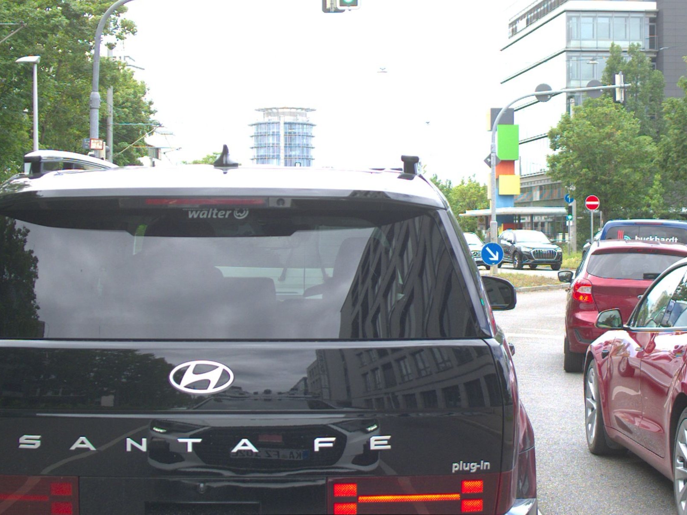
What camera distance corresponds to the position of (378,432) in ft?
12.2

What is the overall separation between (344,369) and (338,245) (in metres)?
0.36

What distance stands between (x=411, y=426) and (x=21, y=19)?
39.6 meters

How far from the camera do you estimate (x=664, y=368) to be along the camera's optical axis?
26.5ft

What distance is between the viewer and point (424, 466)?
3686 millimetres

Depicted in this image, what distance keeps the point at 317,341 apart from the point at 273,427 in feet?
0.88

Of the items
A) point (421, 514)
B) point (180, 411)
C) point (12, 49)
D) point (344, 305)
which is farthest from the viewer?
point (12, 49)

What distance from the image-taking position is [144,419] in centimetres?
377

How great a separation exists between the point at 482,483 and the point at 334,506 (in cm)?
39

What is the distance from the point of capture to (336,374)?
151 inches

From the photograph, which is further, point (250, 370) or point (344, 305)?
point (344, 305)

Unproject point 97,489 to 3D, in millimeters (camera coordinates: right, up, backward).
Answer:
(-628, -589, -3762)

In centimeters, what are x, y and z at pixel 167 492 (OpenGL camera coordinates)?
(-44, -58, -369)

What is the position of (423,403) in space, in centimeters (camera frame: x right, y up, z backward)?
(20, -37, -375)

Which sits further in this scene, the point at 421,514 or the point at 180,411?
the point at 421,514

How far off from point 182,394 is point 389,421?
1.75 ft

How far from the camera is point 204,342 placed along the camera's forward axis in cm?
375

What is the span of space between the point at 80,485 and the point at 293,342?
26.5 inches

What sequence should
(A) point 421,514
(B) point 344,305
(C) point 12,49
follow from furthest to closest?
1. (C) point 12,49
2. (B) point 344,305
3. (A) point 421,514

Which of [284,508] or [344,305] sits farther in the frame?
[344,305]

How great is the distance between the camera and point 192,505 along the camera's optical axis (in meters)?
3.75

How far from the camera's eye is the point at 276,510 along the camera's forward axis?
3.80 meters

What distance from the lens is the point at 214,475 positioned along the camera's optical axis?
12.3ft
